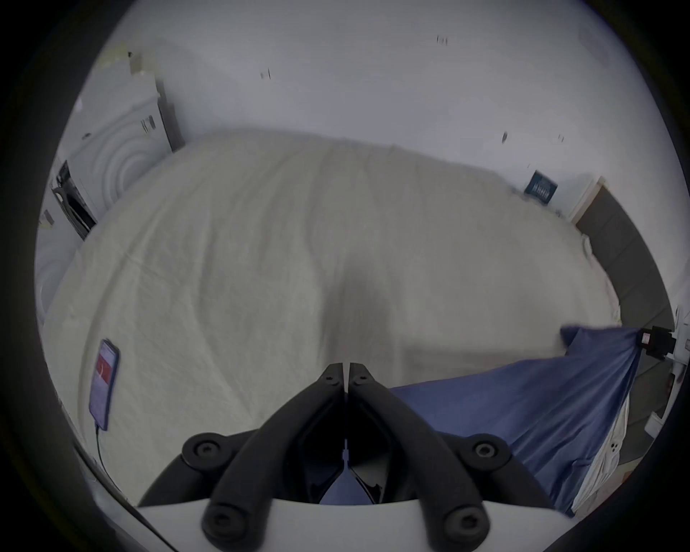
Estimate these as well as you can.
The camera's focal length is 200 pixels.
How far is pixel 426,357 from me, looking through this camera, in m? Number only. 0.239
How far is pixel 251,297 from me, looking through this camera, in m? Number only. 0.265
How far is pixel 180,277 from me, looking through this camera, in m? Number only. 0.269
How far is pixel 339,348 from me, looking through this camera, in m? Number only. 0.240
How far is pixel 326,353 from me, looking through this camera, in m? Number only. 0.235
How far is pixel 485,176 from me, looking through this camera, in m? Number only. 0.605
